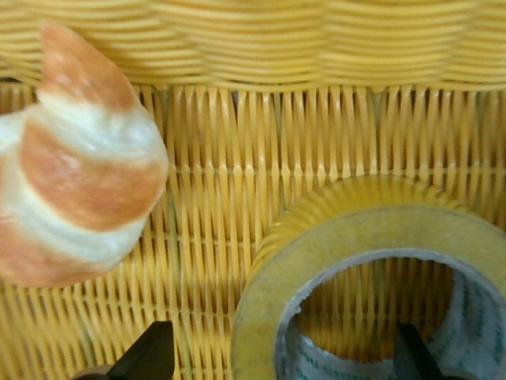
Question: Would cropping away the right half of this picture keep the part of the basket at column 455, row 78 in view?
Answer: no

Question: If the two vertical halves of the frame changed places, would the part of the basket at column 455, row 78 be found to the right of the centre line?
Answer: no

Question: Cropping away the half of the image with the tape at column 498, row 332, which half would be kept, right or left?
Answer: left

